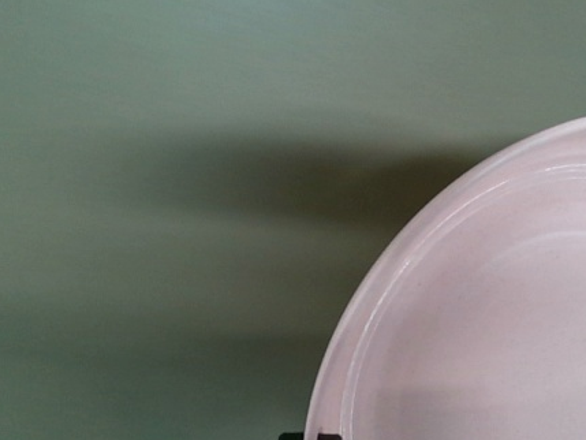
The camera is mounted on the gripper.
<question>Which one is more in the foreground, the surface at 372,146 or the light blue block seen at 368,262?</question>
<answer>light blue block not visible</answer>
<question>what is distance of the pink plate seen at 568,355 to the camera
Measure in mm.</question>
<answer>165</answer>
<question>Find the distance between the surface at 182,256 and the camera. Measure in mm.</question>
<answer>246</answer>
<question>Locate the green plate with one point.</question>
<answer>green plate not visible</answer>
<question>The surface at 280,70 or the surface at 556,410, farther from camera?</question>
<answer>surface at 280,70</answer>
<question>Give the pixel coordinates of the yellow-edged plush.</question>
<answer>yellow-edged plush not visible</answer>
